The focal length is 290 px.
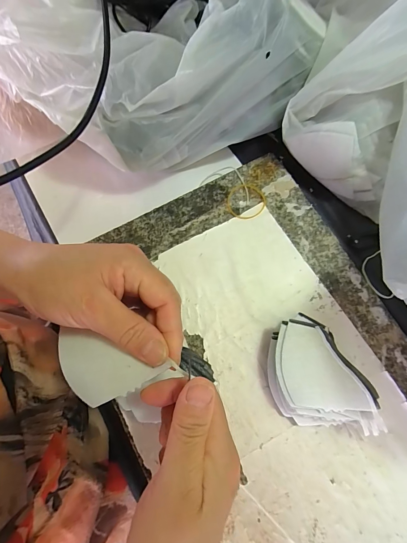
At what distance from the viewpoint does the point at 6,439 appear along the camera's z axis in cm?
23.7

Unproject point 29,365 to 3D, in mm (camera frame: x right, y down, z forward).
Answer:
(-192, 104, 316)

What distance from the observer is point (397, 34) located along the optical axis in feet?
0.82

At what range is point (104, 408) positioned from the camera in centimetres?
38.5

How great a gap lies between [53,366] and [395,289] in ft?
1.24

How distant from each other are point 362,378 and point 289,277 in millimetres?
119

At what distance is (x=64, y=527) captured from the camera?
0.34 metres

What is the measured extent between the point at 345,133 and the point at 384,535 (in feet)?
1.25

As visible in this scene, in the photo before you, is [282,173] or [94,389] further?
[282,173]

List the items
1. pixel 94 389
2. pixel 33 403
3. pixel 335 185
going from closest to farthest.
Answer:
pixel 94 389, pixel 33 403, pixel 335 185

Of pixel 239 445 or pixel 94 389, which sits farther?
pixel 239 445

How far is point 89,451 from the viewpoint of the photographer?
358 mm

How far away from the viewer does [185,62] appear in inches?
10.26

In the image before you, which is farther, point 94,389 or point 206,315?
point 206,315

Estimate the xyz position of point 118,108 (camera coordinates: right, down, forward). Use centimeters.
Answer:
(-8.3, -15.9, 27.8)

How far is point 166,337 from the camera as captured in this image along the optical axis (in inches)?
7.63

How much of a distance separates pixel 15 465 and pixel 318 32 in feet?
1.63

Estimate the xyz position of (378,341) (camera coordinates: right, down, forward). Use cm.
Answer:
(18.5, 7.4, 30.3)

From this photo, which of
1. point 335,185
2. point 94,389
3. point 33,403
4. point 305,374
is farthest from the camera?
point 335,185

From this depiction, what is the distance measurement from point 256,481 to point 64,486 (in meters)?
0.21

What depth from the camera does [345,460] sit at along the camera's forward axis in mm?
273

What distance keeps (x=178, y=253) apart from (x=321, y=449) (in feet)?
0.80

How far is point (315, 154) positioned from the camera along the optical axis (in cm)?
32.2
